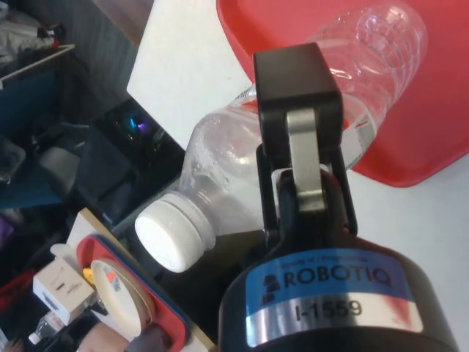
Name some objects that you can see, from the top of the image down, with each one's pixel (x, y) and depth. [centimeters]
- red tray: [427, 130], 38.8 cm
- red tray: [91, 248], 122.1 cm
- white box: [58, 285], 127.7 cm

